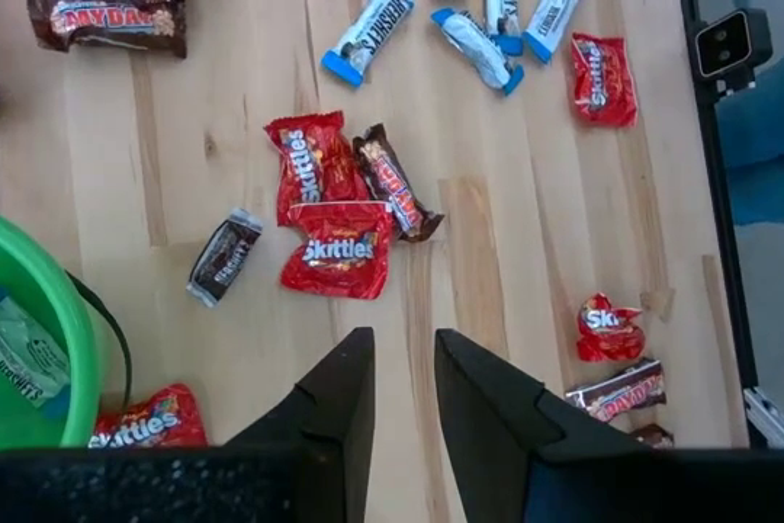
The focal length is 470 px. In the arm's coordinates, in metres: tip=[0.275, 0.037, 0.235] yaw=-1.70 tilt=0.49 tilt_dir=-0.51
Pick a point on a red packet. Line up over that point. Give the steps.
Red packet: pixel (144, 422)
Going straight down, the gripper lands at: (314, 326)
Gap right in the picture ≈ -0.112 m
Gap up in the picture ≈ -0.062 m
Picture right, in the arm's axes = (cos(yaw), sin(yaw)) = (cos(-1.70), sin(-1.70)) = (-0.129, -0.992)
Picture up, in the arm's axes = (-sin(yaw), cos(yaw)) = (0.992, -0.129)
Move = gap right × picture right + gap up × picture up = -0.112 × (-0.129, -0.992) + (-0.062) × (0.992, -0.129) = (-0.047, 0.119) m
Target = tip + move = (0.275, 0.037) + (-0.047, 0.119) = (0.228, 0.156) m
Distance to move = √((-0.047)² + 0.119²) = 0.128 m
Lined up already (within 0.02 m)? 0.128 ≥ 0.02, so no
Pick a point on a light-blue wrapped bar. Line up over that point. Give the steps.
Light-blue wrapped bar: pixel (7, 349)
Going straight down, the gripper lands at: (314, 326)
Gap right in the picture ≈ -0.187 m
Gap up in the picture ≈ -0.012 m
Picture right, in the arm's axes = (cos(yaw), sin(yaw)) = (cos(-1.70), sin(-1.70)) = (-0.129, -0.992)
Picture up, in the arm's axes = (-sin(yaw), cos(yaw)) = (0.992, -0.129)
Move = gap right × picture right + gap up × picture up = -0.187 × (-0.129, -0.992) + (-0.012) × (0.992, -0.129) = (0.012, 0.187) m
Target = tip + move = (0.275, 0.037) + (0.012, 0.187) = (0.287, 0.224) m
Distance to move = √(0.012² + 0.187²) = 0.187 m
Lined up already (within 0.02 m)? 0.187 ≥ 0.02, so no
